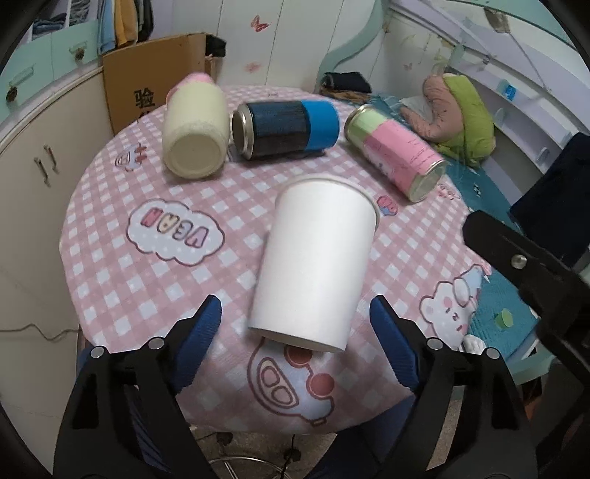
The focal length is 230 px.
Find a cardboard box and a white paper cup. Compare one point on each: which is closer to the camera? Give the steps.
Cardboard box: at (140, 73), depth ≈ 59.1 cm
White paper cup: at (326, 220), depth ≈ 11.7 cm
Depths: 11.7 < 59.1
Closer to the camera: white paper cup
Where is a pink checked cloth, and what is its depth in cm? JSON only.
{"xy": [132, 283], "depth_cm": 13.3}
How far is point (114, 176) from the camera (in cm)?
19.4
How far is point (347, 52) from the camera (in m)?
1.218
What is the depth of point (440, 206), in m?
0.263
